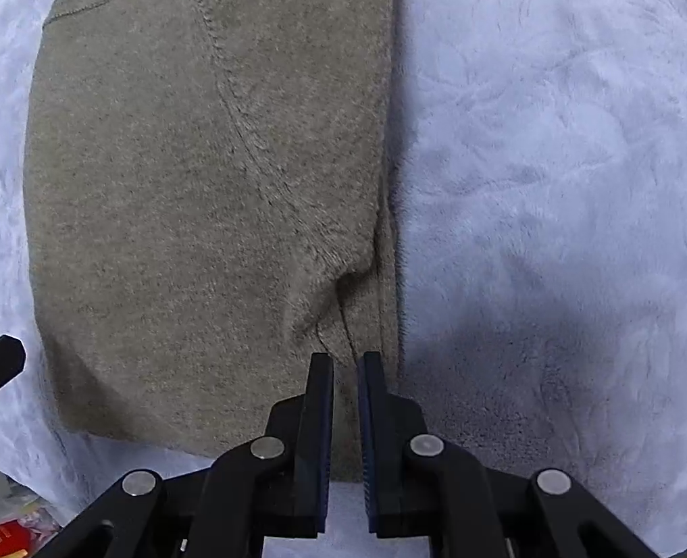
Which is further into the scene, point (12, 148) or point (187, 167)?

Point (12, 148).

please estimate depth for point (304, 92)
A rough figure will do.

Roughly 13 cm.

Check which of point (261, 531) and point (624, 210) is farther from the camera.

Point (624, 210).

